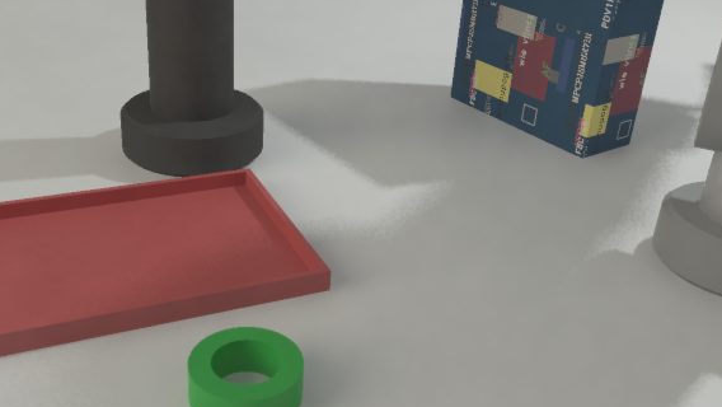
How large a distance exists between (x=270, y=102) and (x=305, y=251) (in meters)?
0.270

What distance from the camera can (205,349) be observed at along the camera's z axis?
377 millimetres

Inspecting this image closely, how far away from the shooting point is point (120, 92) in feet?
2.335

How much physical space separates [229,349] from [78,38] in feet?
1.850

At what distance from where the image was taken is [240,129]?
1.885ft

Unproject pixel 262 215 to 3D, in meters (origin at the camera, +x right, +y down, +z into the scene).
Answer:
(-0.064, 0.008, 0.526)

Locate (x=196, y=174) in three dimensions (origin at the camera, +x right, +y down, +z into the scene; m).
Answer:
(-0.115, -0.020, 0.570)

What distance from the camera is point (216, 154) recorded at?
568 mm

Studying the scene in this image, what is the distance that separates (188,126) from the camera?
1.856 feet

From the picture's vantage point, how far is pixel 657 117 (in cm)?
74.7

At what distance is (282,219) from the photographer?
0.504m

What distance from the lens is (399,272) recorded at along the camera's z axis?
1.587 ft

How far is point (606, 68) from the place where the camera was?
0.621 metres

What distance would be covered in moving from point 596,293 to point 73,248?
0.306 meters

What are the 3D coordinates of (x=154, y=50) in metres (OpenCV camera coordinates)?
(-0.142, -0.105, 0.558)
